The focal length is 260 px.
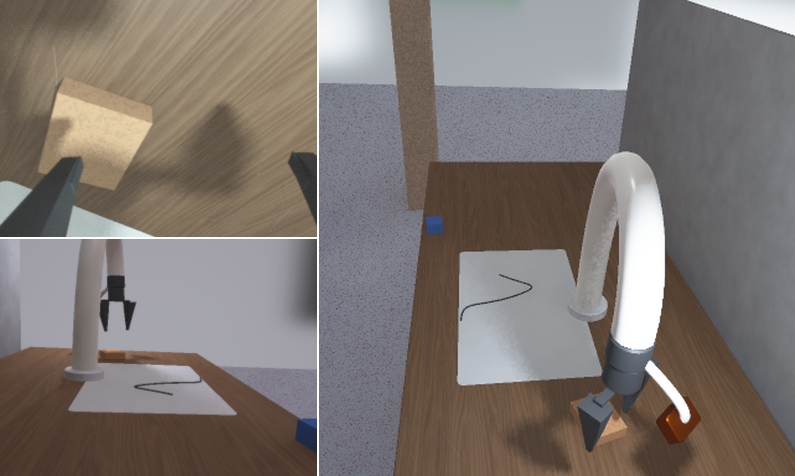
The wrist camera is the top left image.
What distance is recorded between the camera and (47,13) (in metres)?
0.150

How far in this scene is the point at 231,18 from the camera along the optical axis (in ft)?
0.520

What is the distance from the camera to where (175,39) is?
0.165 metres

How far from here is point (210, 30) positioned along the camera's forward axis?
16.2 cm

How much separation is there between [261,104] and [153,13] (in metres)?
0.108

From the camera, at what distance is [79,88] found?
0.567 ft

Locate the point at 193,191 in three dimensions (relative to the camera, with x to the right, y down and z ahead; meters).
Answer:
(0.036, 0.076, 0.266)

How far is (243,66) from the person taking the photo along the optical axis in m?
0.179

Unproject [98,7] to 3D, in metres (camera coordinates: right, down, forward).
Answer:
(-0.035, -0.065, 0.150)

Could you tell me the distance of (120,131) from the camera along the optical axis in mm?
181

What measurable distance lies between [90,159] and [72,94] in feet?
0.190

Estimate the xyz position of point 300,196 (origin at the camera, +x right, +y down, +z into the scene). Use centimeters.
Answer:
(15.2, 8.5, 28.0)

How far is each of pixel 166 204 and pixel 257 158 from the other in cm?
10.8

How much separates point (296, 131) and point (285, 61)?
71mm

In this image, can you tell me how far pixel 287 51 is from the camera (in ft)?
0.571

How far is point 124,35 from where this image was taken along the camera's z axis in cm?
16.1
